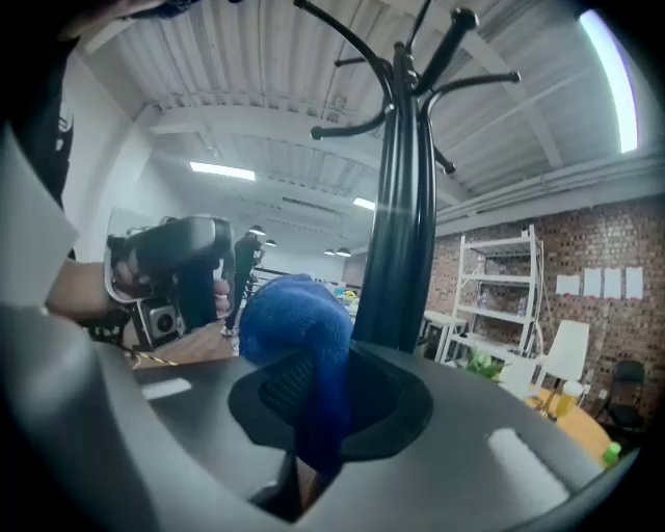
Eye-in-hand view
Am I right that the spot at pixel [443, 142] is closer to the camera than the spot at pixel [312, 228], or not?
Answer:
Yes
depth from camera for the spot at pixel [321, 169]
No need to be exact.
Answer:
271 cm
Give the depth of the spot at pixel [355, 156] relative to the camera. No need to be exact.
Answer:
176 cm
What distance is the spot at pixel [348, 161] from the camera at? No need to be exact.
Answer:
233 cm
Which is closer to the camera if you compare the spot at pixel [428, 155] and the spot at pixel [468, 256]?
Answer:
The spot at pixel [428, 155]
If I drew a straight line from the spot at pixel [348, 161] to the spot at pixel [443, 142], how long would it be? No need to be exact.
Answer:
145 cm
